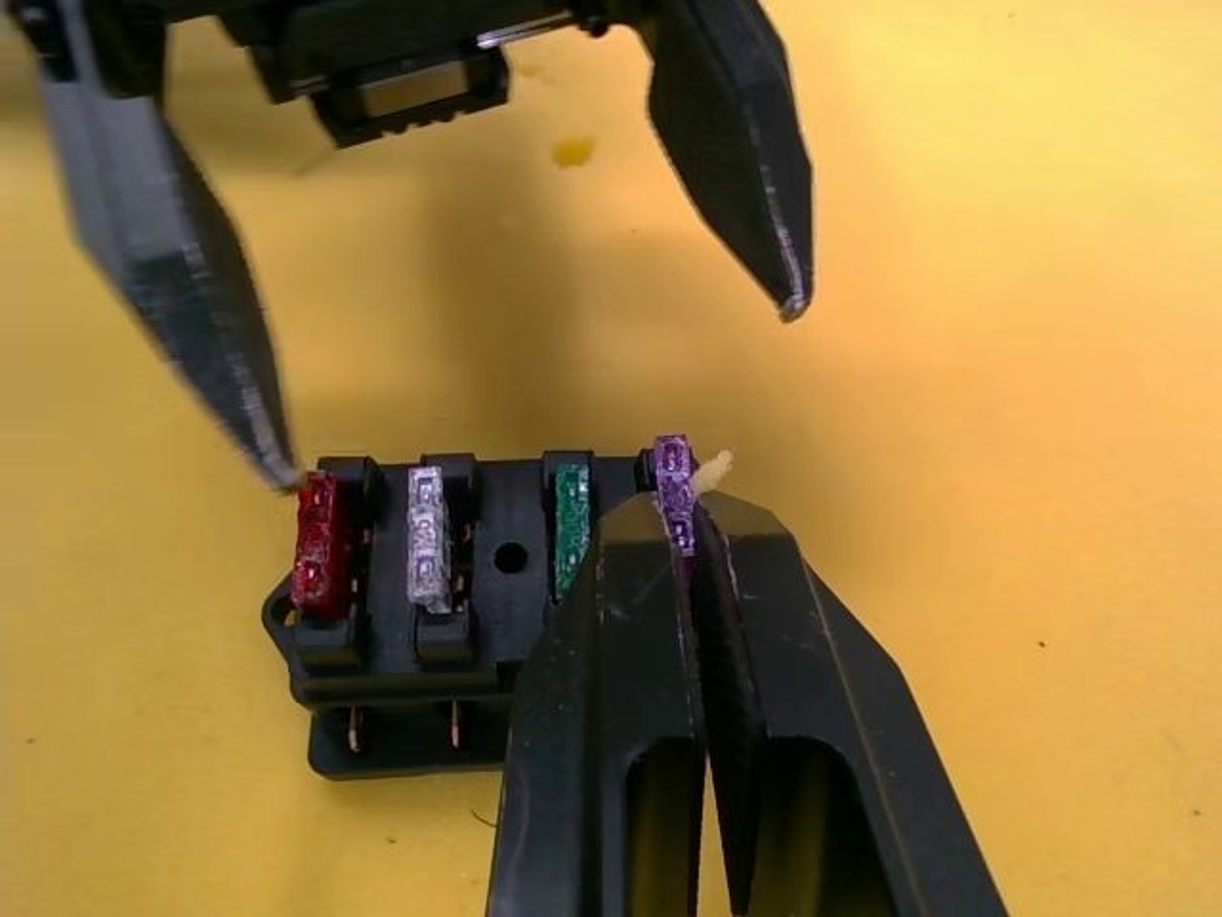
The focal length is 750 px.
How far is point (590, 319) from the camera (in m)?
0.167
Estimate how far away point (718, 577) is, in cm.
7.6
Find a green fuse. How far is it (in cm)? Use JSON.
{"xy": [571, 528], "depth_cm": 11.5}
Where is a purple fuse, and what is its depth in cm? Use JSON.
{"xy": [674, 488], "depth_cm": 10.1}
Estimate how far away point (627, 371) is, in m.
0.161
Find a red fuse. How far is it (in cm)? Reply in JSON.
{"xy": [316, 543], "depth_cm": 11.0}
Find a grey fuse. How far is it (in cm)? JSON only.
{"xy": [428, 539], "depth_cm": 11.1}
